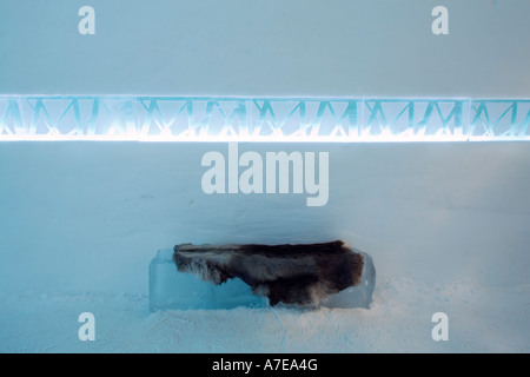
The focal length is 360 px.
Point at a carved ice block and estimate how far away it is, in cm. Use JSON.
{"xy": [234, 290], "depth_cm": 241.3}
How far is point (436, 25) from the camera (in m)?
2.75
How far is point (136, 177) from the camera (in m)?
2.75
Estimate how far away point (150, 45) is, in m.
2.70
